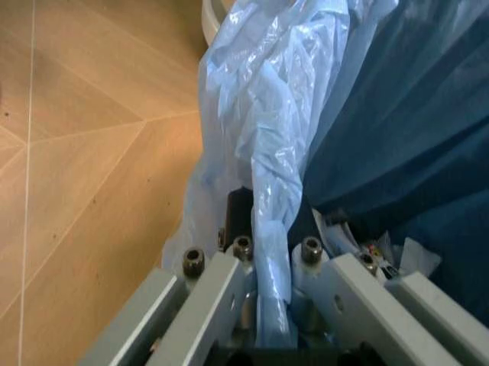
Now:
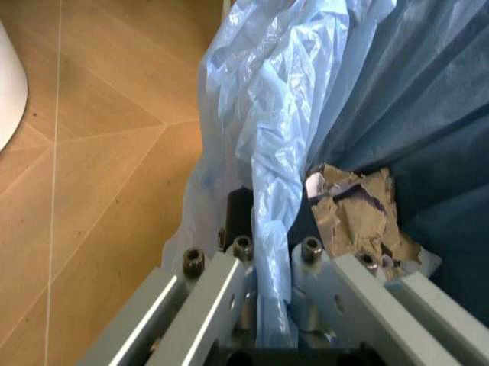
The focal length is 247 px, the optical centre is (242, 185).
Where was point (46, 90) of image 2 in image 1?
[19, 88]
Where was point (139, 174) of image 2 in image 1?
[117, 173]
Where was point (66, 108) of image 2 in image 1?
[40, 107]
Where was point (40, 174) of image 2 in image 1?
[13, 176]
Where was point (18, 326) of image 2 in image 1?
out of view
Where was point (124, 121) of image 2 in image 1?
[102, 119]
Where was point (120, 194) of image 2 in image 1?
[98, 195]
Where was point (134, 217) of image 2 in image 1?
[112, 218]
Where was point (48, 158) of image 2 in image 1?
[21, 159]
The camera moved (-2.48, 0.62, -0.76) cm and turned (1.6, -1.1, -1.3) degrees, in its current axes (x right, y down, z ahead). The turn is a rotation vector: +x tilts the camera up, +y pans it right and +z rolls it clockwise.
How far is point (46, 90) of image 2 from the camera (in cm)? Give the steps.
In image 1: (19, 88)
Lens distortion: small, but non-square pixels can throw off triangulation
Depth by eye ≈ 48.2 cm
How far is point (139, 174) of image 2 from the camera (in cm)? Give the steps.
In image 1: (117, 173)
Lens distortion: small
Corrected for the turn = (117, 173) rotated by (-1.6, 1.1, 1.3) degrees = (123, 177)
Disparity in x = 123 - 139 = -16 px
Pixels from centre = 123 - 242 = -119 px
Depth = (focal length × move right - pixels from centre × move ahead) / disparity = (247 × (-2.48) - (-119) × (-0.76)) / (-16) = (-612.56 - 90.44) / (-16) = -703 / (-16) = 43.9 cm
